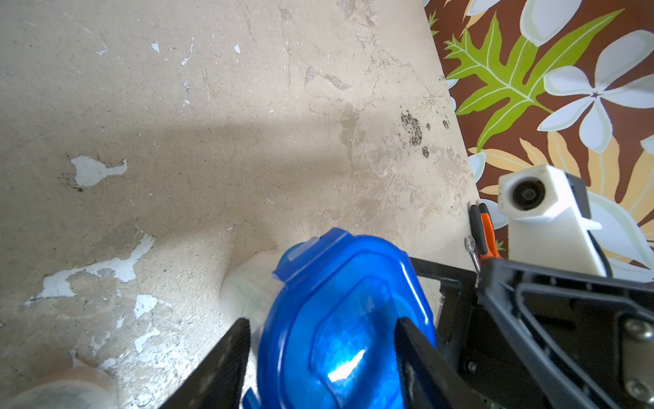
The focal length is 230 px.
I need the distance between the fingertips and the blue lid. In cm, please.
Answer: 1.1cm
